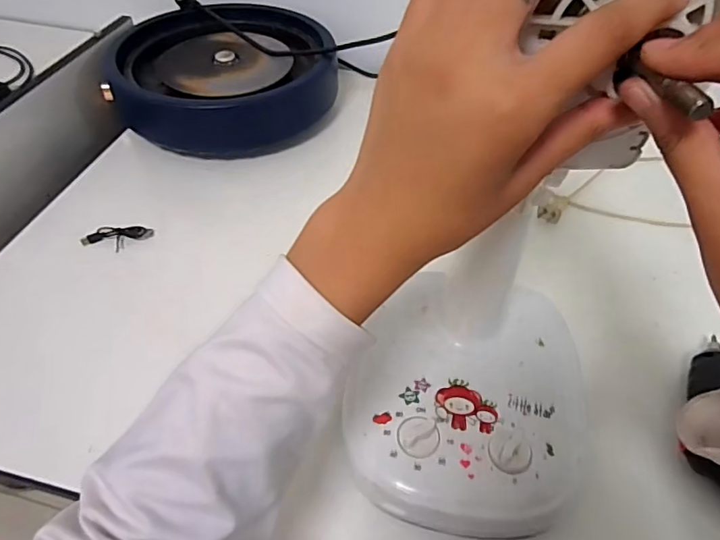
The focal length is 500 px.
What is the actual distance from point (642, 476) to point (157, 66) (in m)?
0.724

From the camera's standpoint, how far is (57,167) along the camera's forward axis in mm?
664

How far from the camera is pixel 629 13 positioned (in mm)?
154

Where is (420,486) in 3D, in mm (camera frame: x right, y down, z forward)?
(42, 149, 341)

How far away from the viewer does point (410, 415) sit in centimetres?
37.2

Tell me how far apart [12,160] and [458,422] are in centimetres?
59.2

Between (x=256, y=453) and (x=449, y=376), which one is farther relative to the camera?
(x=449, y=376)

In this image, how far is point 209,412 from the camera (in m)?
0.207

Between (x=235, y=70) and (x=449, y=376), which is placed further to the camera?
(x=235, y=70)

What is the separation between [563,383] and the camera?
1.287 feet

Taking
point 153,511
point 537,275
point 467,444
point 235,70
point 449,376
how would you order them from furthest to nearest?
1. point 235,70
2. point 537,275
3. point 449,376
4. point 467,444
5. point 153,511

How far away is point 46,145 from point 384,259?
24.46 inches

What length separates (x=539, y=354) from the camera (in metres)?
0.409

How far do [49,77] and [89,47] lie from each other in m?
0.083

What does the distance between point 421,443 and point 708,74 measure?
0.940 feet

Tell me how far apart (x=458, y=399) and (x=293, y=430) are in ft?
0.629

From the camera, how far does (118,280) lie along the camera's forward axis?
20.33 inches

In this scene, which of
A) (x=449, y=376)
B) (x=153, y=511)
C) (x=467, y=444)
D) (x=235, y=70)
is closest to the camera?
(x=153, y=511)

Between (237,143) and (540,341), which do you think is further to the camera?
(237,143)

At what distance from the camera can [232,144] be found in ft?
2.077

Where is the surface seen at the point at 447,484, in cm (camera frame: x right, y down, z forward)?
(6.1, 14.8, 34.1)

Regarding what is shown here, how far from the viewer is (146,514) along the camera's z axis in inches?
8.16

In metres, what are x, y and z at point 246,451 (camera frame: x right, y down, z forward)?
(-0.048, 0.078, 0.213)
